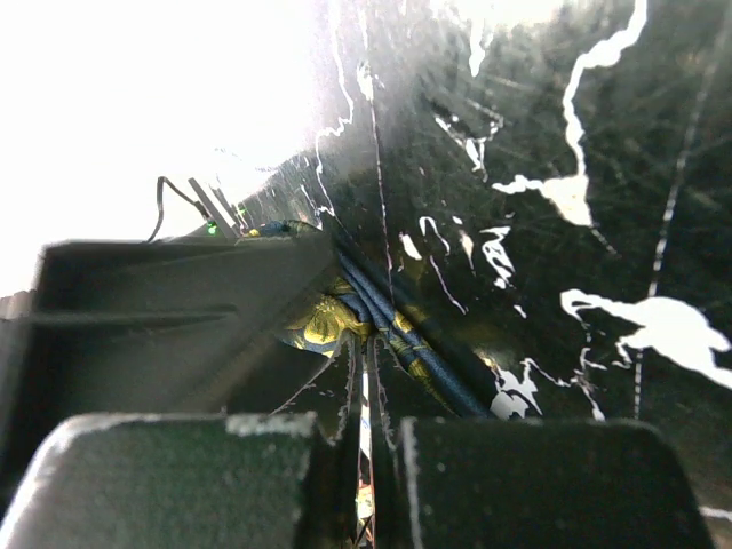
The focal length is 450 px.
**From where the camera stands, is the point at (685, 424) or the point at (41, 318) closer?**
the point at (685, 424)

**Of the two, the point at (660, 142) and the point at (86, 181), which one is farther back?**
the point at (86, 181)

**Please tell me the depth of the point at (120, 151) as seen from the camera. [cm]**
69.3 cm

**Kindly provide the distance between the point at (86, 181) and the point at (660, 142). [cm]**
82.1 cm

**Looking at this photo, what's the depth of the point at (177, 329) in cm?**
12.1 cm

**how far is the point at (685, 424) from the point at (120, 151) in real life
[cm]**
79.9 cm

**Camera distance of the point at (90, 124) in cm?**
64.1 cm

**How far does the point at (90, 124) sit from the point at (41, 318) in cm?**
66.3 cm

